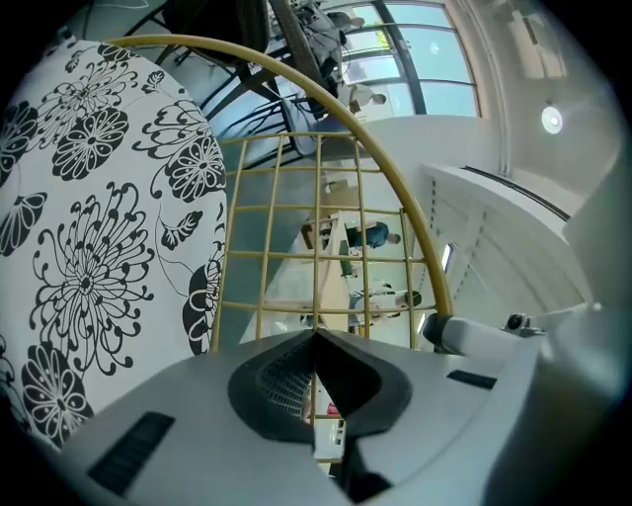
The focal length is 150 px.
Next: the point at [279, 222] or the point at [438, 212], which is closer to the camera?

The point at [279, 222].

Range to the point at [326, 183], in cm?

332 centimetres.

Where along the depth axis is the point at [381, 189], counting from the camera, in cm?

331 centimetres.

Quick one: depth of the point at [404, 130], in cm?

241 centimetres.

